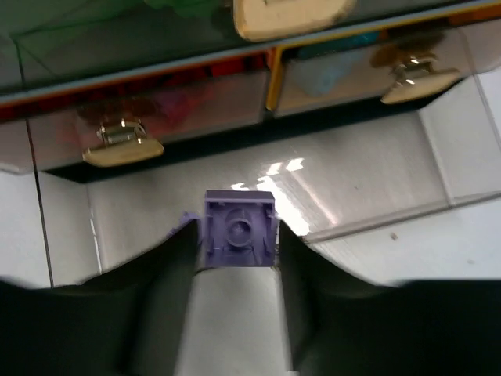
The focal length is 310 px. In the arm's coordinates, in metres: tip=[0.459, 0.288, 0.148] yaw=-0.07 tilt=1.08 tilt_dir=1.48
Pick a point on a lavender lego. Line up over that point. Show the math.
Lavender lego: pixel (239, 229)
Where the gripper would land: (237, 226)
Gap right in the picture ≈ 0.001 m
Gap up in the picture ≈ -0.002 m
Picture right, in the arm's axes = (cos(yaw), sin(yaw)) = (cos(-0.07), sin(-0.07)) = (0.998, -0.070)
Picture up, in the arm's axes = (-sin(yaw), cos(yaw)) = (0.070, 0.998)
Move = gap right * picture right + gap up * picture up = 0.001 * (0.998, -0.070) + (-0.002) * (0.070, 0.998) = (0.001, -0.002) m
New position = tip + move = (0.459, 0.288) + (0.001, -0.002) = (0.460, 0.286) m
Distance to move = sqrt(0.001^2 + (-0.002)^2) = 0.002 m
Already lined up (within 0.02 m)? 0.002 < 0.02, so yes
